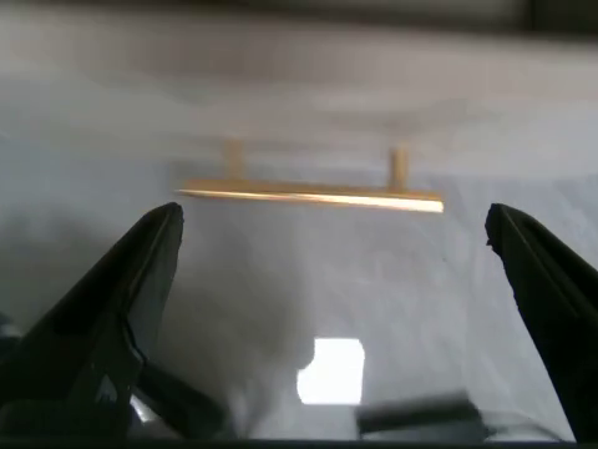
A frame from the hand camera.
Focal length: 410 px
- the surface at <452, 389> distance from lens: 0.637 m
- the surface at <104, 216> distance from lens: 0.602 m
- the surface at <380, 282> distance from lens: 0.622 m
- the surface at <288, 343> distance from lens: 0.619 m
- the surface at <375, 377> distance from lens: 0.626 m
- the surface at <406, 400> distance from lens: 0.632 m
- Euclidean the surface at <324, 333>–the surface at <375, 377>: 0.105 m
